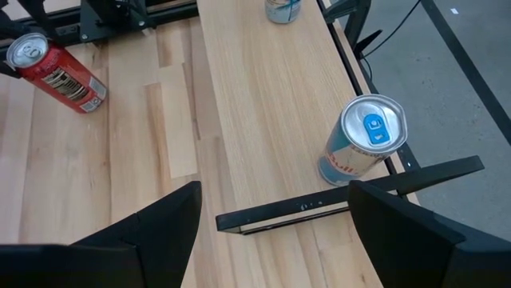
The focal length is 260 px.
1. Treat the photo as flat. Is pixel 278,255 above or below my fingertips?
Pixel 278,255 appears below the fingertips in the photo.
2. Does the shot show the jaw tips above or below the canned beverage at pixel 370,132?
The jaw tips appear below the canned beverage at pixel 370,132 in the shot.
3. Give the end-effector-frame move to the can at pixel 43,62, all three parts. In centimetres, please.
My fingers reach the can at pixel 43,62 once I move 28.3 cm left, 4.0 cm up and 25.0 cm forward.
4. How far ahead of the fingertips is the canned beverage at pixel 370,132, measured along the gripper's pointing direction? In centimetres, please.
Along where the gripper points, the separation between its tips and the canned beverage at pixel 370,132 is 9.8 cm.
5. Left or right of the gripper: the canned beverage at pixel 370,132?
Measured against the claw, the canned beverage at pixel 370,132 lies right.
